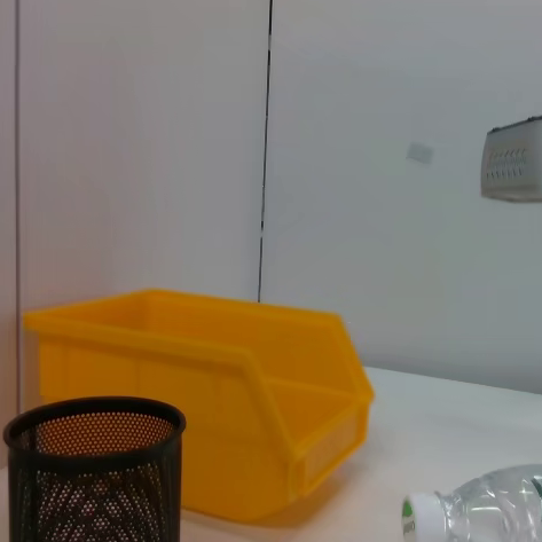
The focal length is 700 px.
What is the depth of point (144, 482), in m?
0.319
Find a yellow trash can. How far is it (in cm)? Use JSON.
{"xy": [227, 355], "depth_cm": 42.5}
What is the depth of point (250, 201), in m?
0.848
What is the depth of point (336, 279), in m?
0.865
